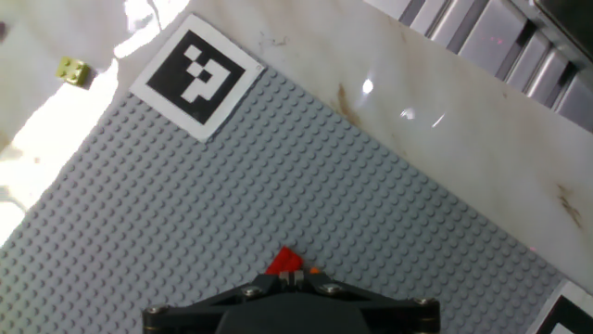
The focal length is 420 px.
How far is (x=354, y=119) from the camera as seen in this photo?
0.296m

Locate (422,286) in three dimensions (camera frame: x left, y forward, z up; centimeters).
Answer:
(-8.2, 28.1, -8.2)

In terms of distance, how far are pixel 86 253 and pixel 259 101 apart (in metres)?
0.155

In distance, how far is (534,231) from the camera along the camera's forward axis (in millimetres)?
288

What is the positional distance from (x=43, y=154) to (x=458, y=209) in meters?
0.287

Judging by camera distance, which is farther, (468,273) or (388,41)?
(388,41)

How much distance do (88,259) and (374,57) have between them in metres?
0.241

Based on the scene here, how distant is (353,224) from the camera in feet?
0.936

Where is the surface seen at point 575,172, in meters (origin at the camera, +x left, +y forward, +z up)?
(-0.194, 0.295, -0.006)

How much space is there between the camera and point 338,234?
0.284 m

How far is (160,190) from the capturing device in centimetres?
28.7

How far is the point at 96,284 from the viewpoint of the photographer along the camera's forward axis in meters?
0.278

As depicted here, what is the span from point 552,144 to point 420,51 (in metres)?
0.114

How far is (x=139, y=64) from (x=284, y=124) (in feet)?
0.367

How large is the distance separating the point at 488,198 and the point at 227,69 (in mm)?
203

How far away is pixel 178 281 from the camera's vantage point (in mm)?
278

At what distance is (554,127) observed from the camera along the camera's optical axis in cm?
29.8

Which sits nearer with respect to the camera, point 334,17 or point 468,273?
point 468,273

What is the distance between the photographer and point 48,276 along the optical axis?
278 mm

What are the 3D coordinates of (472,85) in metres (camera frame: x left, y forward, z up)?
(-0.124, 0.301, 0.055)
